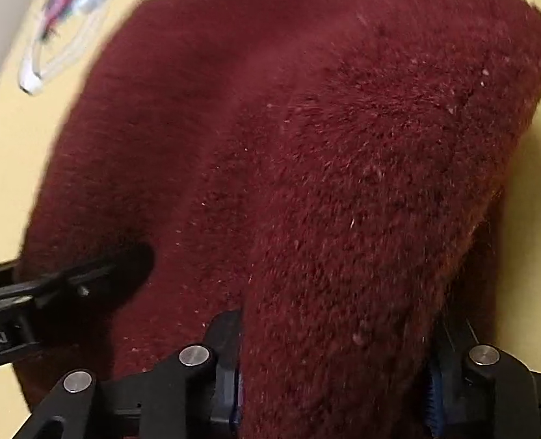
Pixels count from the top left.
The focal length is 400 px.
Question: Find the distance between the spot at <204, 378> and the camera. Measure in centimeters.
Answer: 8.1 cm

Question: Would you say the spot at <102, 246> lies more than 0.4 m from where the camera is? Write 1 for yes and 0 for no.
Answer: 0

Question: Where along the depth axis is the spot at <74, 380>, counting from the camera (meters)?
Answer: 0.075 m

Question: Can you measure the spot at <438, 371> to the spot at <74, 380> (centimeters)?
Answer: 7.7 cm

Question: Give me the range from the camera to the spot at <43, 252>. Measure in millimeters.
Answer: 175 mm

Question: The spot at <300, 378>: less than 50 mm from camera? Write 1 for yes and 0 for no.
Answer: 0

